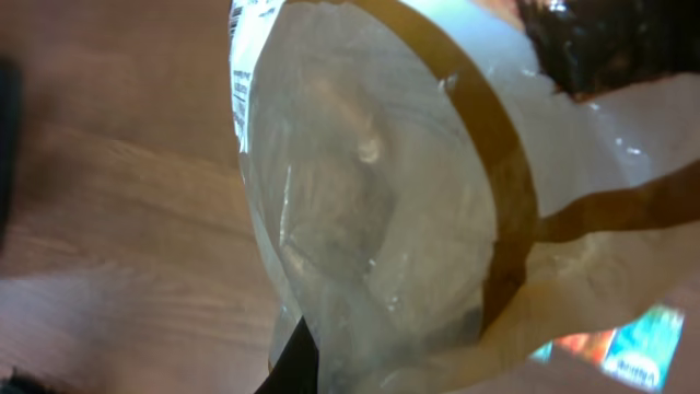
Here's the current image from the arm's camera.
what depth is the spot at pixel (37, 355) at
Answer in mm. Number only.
512

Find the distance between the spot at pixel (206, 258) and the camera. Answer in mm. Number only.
457

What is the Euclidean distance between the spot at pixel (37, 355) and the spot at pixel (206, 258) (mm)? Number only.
312

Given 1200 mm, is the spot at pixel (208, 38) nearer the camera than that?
Yes

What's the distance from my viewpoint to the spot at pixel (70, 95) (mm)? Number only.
519

